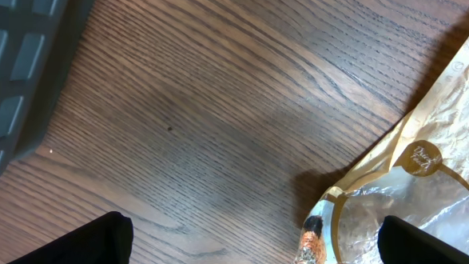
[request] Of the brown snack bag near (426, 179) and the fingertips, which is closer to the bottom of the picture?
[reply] The fingertips are nearer the bottom of the picture than the brown snack bag near (426, 179).
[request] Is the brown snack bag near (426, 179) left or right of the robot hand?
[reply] Hmm, right.
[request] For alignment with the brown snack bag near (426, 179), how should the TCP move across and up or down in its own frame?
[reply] Move 10.8 cm right and 2.3 cm down.
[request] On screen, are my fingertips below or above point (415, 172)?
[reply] The fingertips appear below point (415, 172) in the shot.
